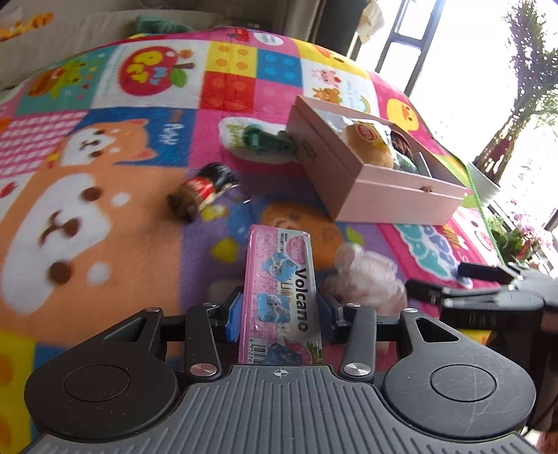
Operator: Less than 18 cm from the camera: is that where the pink packet at (280, 297) is?
Robot: yes
Operator: What's the distance from my viewpoint to pixel (466, 239)?
Robot: about 32.1 cm
Operator: From where this photo was taken, how far away is the play mat at (104, 244)?
Robot: about 16.3 cm
Operator: In this picture, how far from the camera is pixel (471, 173)?
Robot: about 128.0 cm
Operator: How distant is the play mat at (104, 244) from pixel (281, 413)?
Robot: about 17.8 cm
Operator: Compute the depth of pixel (460, 268) in camera coordinates.
Robot: about 24.7 cm
Operator: Roughly how far is pixel (460, 268) from the pink packet at (280, 297) in the actual scene?
Robot: about 23.9 cm
